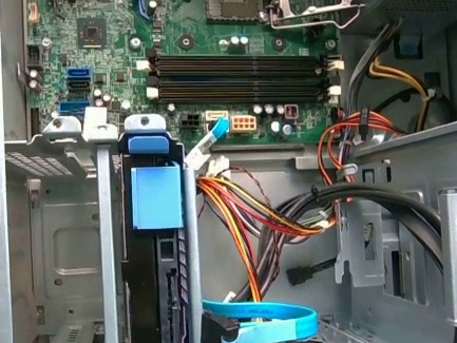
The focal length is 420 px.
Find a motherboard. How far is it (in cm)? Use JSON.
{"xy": [160, 31], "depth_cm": 31.9}
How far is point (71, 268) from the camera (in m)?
0.32
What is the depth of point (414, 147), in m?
0.26
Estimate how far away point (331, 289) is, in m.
0.35
